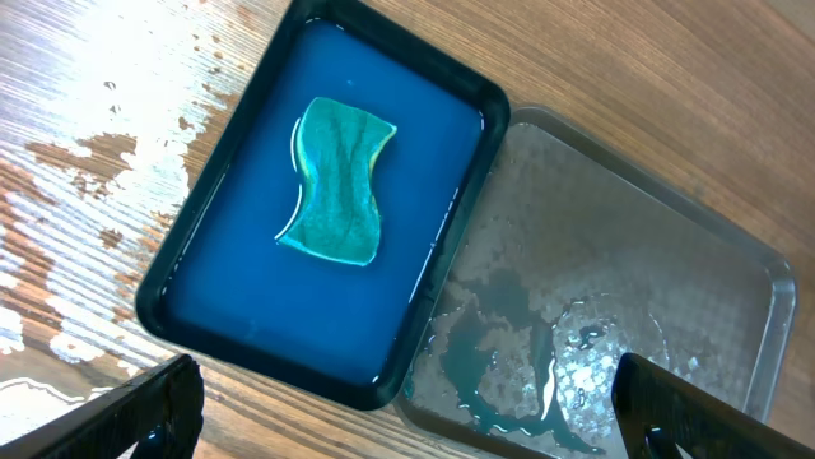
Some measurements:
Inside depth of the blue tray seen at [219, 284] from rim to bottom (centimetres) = 2.9
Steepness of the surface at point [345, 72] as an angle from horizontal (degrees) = 1
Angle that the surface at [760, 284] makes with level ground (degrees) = 1
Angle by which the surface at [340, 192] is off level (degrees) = 0
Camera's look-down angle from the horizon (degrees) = 74
